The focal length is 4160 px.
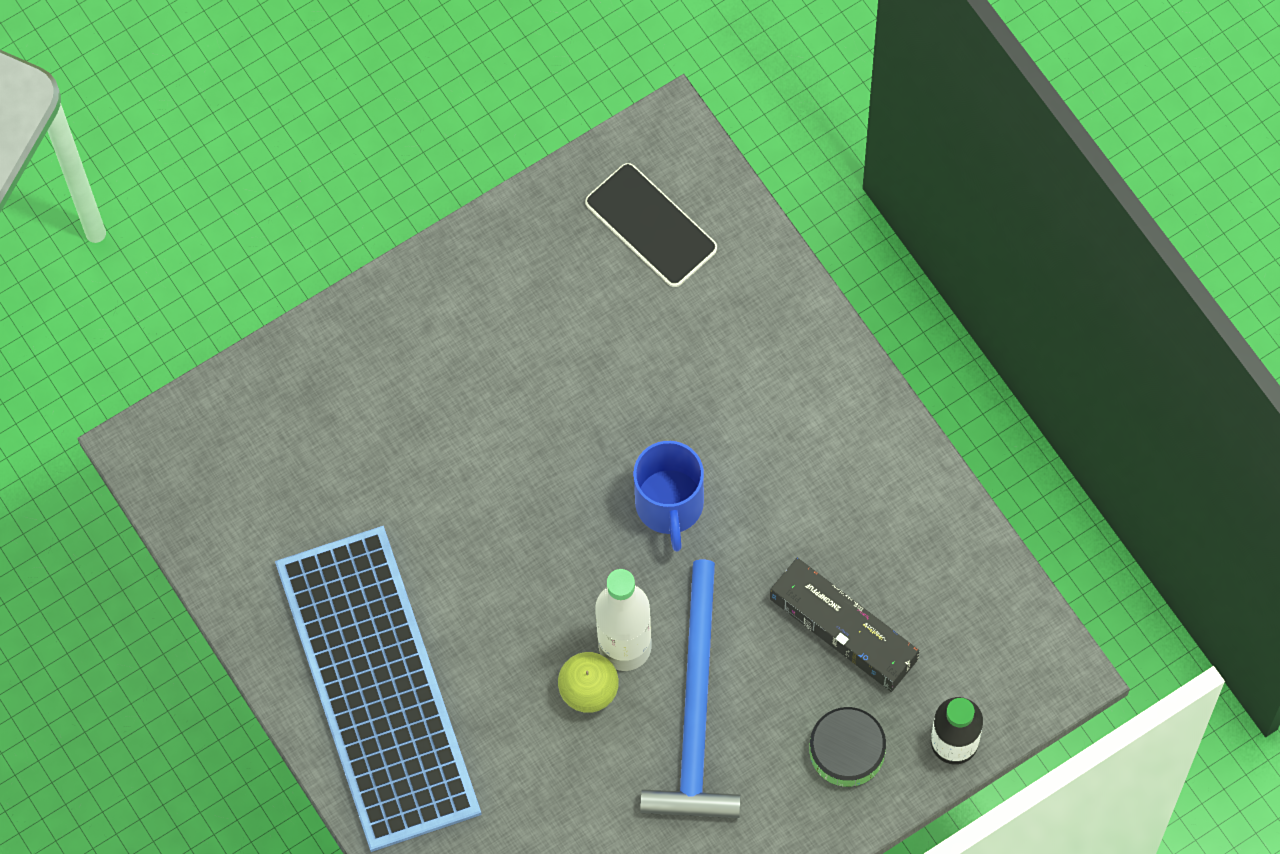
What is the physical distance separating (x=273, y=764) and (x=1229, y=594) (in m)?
1.259

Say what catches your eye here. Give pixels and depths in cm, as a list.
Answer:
- mug (669, 488): 477.2 cm
- keyboard (378, 689): 468.4 cm

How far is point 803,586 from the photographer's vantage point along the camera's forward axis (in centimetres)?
469.0

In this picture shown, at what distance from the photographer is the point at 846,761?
15.172 feet

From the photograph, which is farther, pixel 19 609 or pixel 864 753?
pixel 19 609

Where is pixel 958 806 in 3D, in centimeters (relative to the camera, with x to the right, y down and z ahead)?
(41.4, 49.3, 540.0)

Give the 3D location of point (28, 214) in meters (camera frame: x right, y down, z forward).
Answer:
(-0.840, -0.292, 5.712)

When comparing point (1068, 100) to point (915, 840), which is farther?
point (1068, 100)

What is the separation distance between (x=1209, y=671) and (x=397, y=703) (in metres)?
0.924

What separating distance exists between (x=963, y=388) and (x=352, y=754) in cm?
128.1

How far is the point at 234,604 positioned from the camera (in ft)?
15.541

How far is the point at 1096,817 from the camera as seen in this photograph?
459.9cm

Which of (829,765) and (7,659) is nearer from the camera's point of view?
(829,765)

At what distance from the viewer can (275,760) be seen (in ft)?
17.839

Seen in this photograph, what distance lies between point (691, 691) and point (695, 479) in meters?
0.255

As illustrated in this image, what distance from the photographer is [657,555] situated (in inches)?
186.95

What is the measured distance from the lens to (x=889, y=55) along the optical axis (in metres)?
5.242

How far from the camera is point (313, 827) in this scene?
5.405m
